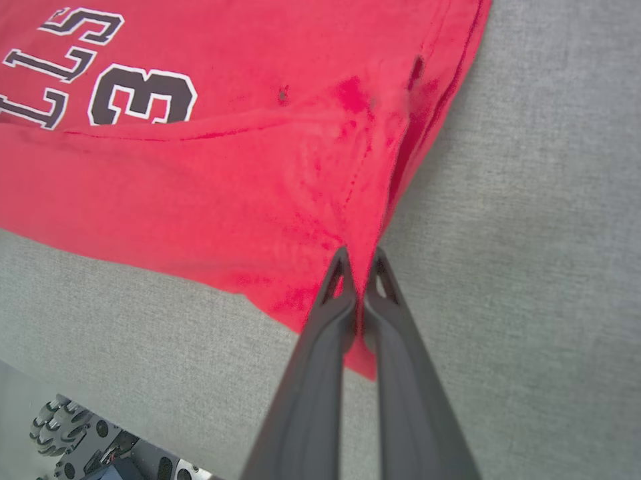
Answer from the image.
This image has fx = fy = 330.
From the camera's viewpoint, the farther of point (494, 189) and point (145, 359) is point (145, 359).
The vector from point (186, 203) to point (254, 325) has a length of 7.6 centimetres.
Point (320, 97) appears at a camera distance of 15.8 centimetres.
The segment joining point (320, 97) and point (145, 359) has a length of 18.5 centimetres.
